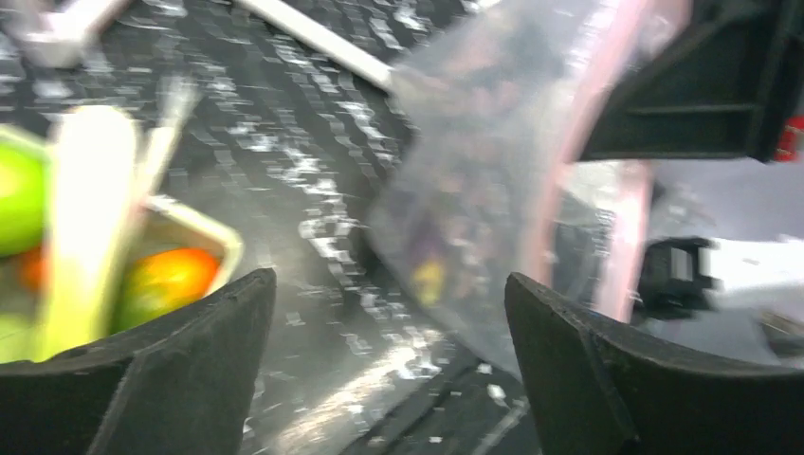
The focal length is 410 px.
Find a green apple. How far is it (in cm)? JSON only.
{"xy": [24, 182], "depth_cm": 26.4}
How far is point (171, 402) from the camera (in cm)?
8.1
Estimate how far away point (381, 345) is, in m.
0.44
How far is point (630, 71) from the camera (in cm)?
17.9
